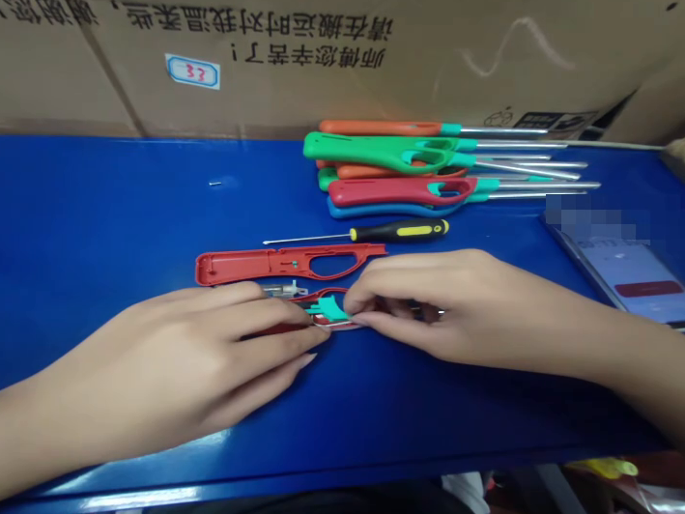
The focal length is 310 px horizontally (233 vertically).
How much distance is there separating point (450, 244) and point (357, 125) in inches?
7.16

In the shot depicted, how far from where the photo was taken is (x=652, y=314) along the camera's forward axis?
265mm

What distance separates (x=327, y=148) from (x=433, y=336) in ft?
0.697

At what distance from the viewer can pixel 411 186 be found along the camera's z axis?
284 millimetres

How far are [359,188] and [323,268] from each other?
3.77 inches

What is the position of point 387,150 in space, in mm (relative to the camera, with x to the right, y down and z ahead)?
(38, -122, 285)

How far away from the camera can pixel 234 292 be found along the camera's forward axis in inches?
6.13

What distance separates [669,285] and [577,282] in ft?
0.232

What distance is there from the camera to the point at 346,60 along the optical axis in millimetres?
285

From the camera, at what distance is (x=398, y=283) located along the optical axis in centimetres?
16.1

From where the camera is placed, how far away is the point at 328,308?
0.216 metres

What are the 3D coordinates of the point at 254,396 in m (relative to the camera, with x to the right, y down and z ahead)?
(-0.045, 0.095, 0.150)

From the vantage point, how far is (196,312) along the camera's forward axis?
0.134m

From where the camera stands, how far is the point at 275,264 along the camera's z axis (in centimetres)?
24.0

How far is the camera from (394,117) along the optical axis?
1.149ft

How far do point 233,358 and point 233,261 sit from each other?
0.130 meters

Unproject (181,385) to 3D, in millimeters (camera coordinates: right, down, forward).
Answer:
(-63, 67, 111)
